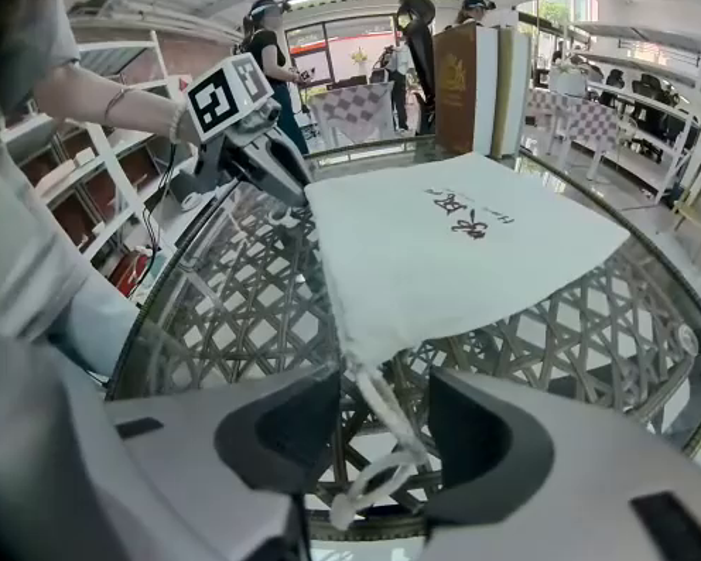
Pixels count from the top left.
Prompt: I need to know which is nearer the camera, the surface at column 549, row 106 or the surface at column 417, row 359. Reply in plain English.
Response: The surface at column 417, row 359 sits closer.

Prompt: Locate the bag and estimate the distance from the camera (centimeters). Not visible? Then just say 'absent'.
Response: column 445, row 255, 15.7 cm

